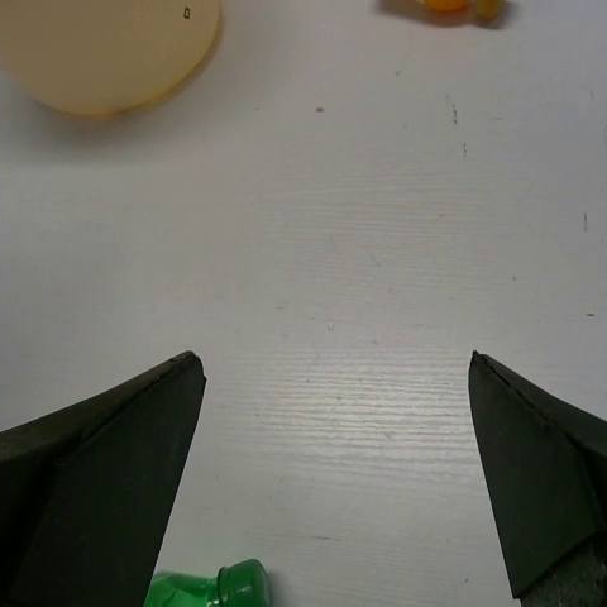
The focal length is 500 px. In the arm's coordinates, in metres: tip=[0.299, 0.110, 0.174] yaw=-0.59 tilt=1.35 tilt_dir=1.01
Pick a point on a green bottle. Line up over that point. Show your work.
Green bottle: at (242, 584)
Spot straight below the gripper: (388, 459)
Error right in the picture ≈ -0.069 m
Error up in the picture ≈ -0.066 m
Picture right, in the arm's axes = (cos(yaw), sin(yaw)) = (cos(-0.59), sin(-0.59)) = (0.831, -0.556)
Picture up, in the arm's axes = (-sin(yaw), cos(yaw)) = (0.556, 0.831)
Move = error right × picture right + error up × picture up = -0.069 × (0.831, -0.556) + (-0.066) × (0.556, 0.831) = (-0.094, -0.016) m
Target = tip + move = (0.299, 0.110) + (-0.094, -0.016) = (0.205, 0.094) m
Length of the move = √((-0.094)² + (-0.016)²) = 0.095 m
Lined up to begin with (within 0.02 m)? 0.095 ≥ 0.02, so no
